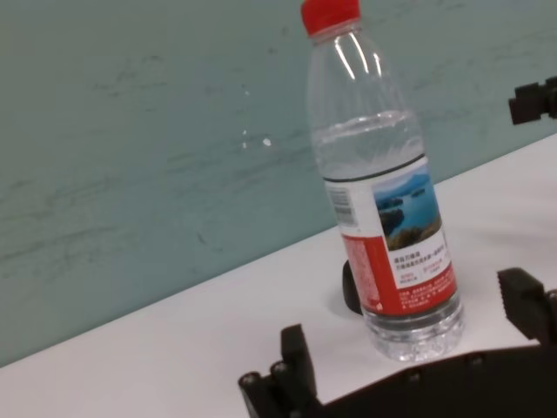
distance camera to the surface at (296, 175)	61 centimeters
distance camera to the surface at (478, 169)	69 centimeters
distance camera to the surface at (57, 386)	45 centimeters
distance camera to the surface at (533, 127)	73 centimeters
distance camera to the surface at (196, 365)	41 centimeters
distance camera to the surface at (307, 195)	62 centimeters
